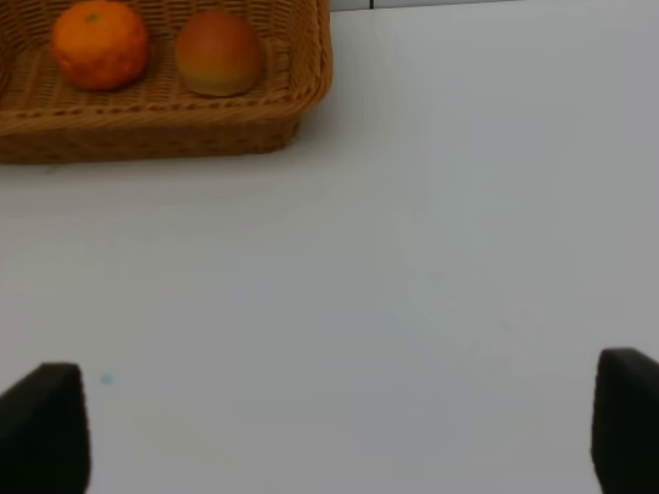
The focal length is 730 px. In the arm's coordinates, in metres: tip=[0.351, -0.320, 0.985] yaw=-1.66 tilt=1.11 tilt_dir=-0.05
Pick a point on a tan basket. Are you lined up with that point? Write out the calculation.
Tan basket: at (123, 135)
Going straight down, the gripper lands: below the image
Offset right in the image ≈ -0.155 m
Offset up in the image ≈ 0.321 m
Image right, in the arm's axes = (cos(yaw), sin(yaw)) = (cos(-1.66), sin(-1.66)) = (-0.089, -0.996)
Image up, in the arm's axes = (-sin(yaw), cos(yaw)) = (0.996, -0.089)
Move = offset right * image right + offset up * image up = -0.155 * (-0.089, -0.996) + 0.321 * (0.996, -0.089) = (0.334, 0.126) m
New position = tip + move = (0.351, -0.320) + (0.334, 0.126) = (0.685, -0.194) m
Distance to move = sqrt(0.334^2 + 0.126^2) = 0.357 m
Lined up (within 0.02 m)? 0.357 >= 0.02, so no
